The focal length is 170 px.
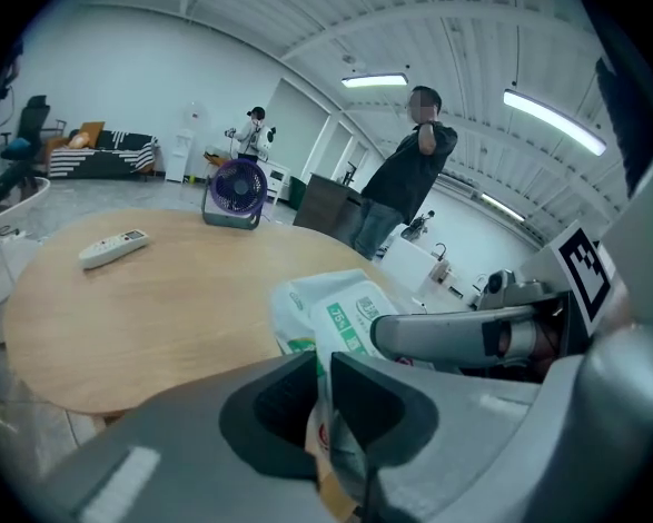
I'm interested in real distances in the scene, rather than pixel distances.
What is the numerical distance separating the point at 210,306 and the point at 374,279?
50.9 cm

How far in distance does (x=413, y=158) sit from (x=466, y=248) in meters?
4.824

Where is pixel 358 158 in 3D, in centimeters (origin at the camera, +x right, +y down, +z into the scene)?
(100.4, -319.8, 473.4)

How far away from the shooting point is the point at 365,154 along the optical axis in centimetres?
474.3

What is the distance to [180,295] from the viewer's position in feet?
0.600

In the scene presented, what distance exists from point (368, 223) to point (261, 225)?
0.728 metres

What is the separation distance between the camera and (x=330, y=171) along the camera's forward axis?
4.444 m

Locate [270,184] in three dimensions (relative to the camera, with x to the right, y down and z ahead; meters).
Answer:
(-1.078, -1.523, 3.038)

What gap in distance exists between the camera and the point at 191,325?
159 millimetres

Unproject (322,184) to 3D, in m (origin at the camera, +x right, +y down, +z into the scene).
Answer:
(-0.035, -0.636, 1.313)

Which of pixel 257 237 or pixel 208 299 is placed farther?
pixel 257 237

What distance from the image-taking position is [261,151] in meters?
2.210

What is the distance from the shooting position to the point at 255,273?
1.018ft

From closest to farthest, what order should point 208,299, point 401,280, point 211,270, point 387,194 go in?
1. point 208,299
2. point 211,270
3. point 387,194
4. point 401,280

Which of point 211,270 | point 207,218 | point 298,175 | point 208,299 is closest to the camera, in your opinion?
point 208,299

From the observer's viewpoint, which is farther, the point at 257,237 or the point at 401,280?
the point at 401,280

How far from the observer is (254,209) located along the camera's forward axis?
436 mm

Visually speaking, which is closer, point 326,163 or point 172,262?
point 172,262

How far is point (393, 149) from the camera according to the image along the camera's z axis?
13.606 ft

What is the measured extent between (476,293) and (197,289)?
592.7 cm

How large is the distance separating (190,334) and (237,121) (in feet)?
11.979

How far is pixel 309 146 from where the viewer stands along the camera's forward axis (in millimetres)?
3627

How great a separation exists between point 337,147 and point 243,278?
4.953 meters
